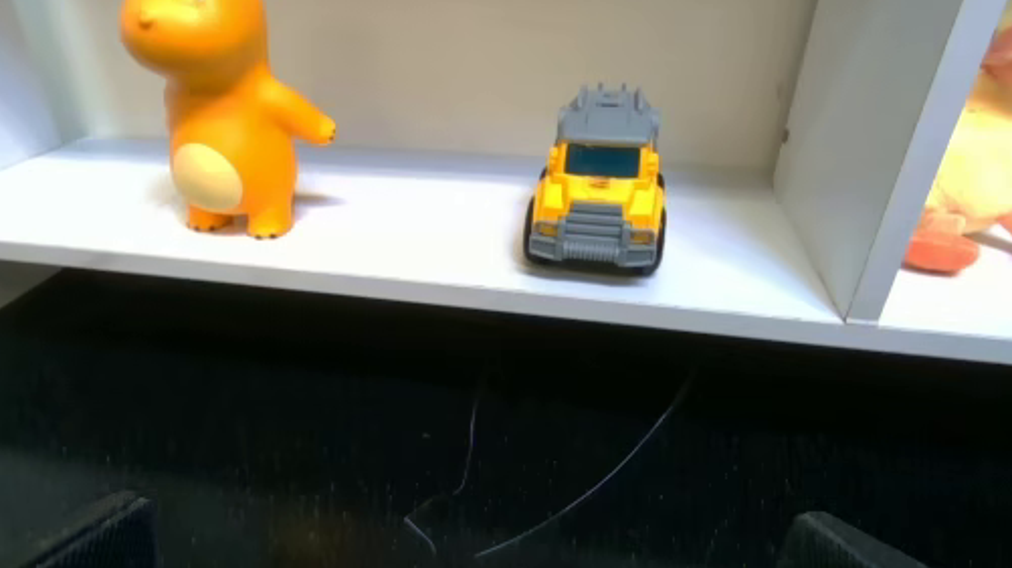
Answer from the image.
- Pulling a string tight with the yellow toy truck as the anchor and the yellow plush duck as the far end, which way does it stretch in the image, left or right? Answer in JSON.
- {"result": "right"}
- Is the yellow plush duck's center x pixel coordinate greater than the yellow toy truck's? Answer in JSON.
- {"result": "yes"}
